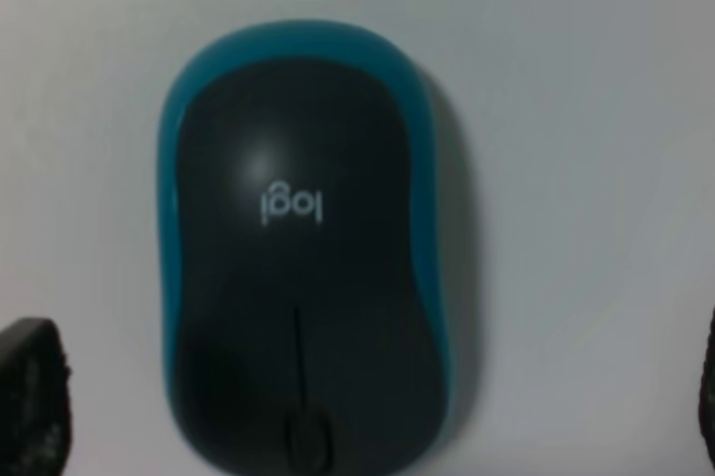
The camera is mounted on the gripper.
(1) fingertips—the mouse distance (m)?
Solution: The mouse is 0.028 m away.
